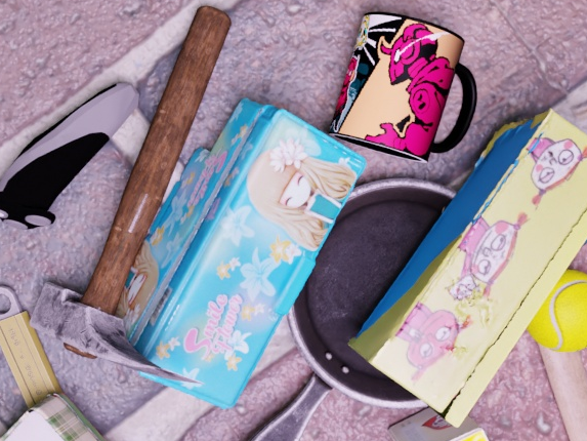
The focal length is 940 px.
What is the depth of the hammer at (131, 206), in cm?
72.3
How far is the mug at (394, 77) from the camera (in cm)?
75.1
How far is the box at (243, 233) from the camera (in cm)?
76.4
